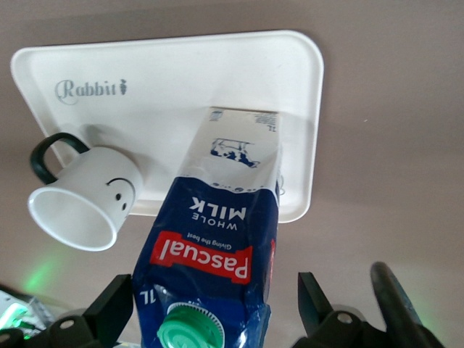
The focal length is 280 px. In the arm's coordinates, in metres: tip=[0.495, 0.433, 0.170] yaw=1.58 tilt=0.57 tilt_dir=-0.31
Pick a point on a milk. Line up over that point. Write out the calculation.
Milk: at (225, 217)
Going straight down, the gripper lands at: (252, 135)
Error right in the picture ~ 0.001 m
Error up in the picture ~ 0.022 m (as if seen from straight overhead; perspective puts the point's pixel below the landing spot)
Picture right, in the arm's axes = (cos(yaw), sin(yaw)) = (cos(1.58), sin(1.58)) = (-0.009, 1.000)
Picture up, in the arm's axes = (-sin(yaw), cos(yaw)) = (-1.000, -0.009)
Move = error right * picture right + error up * picture up = 0.001 * (-0.009, 1.000) + 0.022 * (-1.000, -0.009) = (-0.022, 0.001) m
Goal = tip + move = (0.495, 0.433) + (-0.022, 0.001) = (0.473, 0.434) m
Length of the move = sqrt((-0.022)**2 + 0.001**2) = 0.022 m
Already lined up (within 0.02 m)? 0.022 >= 0.02, so no
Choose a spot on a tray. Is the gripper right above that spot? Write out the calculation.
Tray: at (167, 87)
Going straight down, the gripper lands at: (252, 135)
Error right in the picture ~ -0.086 m
Error up in the picture ~ 0.048 m
Picture right, in the arm's axes = (cos(yaw), sin(yaw)) = (cos(1.58), sin(1.58)) = (-0.009, 1.000)
Picture up, in the arm's axes = (-sin(yaw), cos(yaw)) = (-1.000, -0.009)
Move = error right * picture right + error up * picture up = -0.086 * (-0.009, 1.000) + 0.048 * (-1.000, -0.009) = (-0.047, -0.086) m
Goal = tip + move = (0.495, 0.433) + (-0.047, -0.086) = (0.448, 0.347) m
Length of the move = sqrt((-0.047)**2 + (-0.086)**2) = 0.098 m
Lined up (within 0.02 m)? 0.098 >= 0.02, so no
